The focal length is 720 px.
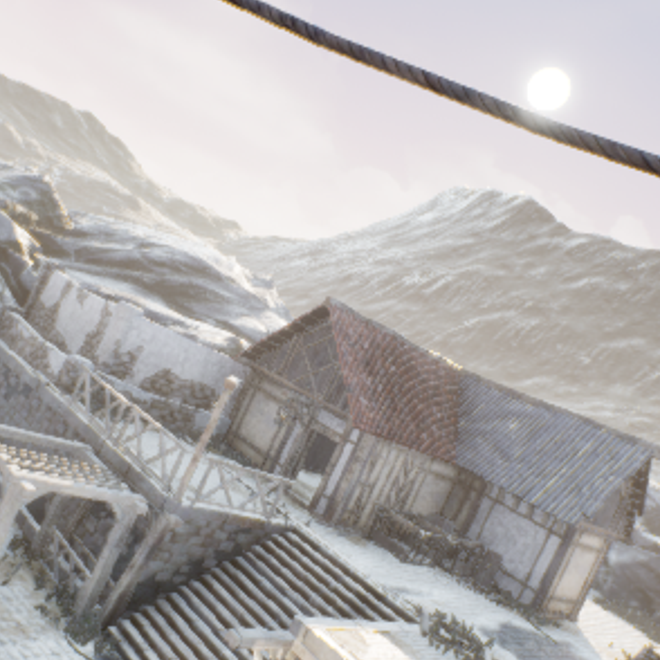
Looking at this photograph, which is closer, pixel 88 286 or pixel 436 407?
pixel 436 407

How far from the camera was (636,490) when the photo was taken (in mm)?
23437

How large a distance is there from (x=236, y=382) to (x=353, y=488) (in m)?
6.38

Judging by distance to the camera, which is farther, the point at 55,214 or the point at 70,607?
the point at 55,214

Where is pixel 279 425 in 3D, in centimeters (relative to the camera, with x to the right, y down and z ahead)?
(-155, 280, 2078)

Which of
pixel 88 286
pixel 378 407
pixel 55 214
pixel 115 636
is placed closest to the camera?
pixel 115 636

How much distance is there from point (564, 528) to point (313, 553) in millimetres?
8448

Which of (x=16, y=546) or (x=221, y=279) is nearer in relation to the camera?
(x=16, y=546)

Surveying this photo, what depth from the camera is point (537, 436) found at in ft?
78.6

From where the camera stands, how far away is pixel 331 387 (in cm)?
2179

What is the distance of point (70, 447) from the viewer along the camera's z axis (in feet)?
56.2

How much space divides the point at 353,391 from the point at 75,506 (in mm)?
8160

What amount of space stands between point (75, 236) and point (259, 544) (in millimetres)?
25398

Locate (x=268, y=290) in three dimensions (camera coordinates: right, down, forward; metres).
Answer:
(-3.82, -2.27, 42.38)

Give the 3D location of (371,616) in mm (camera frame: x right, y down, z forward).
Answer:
(851, 6330, 15836)

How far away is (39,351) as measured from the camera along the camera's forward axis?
894 inches

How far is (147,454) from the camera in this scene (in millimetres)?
18720

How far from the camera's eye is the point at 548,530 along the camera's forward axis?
2205 centimetres

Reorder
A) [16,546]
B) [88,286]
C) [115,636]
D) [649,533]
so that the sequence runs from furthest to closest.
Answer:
[649,533] → [88,286] → [16,546] → [115,636]

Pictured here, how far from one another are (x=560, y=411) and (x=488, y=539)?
4963mm

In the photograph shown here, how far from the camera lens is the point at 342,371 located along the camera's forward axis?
68.3ft

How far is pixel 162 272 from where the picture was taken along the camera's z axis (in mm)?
37118

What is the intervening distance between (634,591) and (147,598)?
922 inches
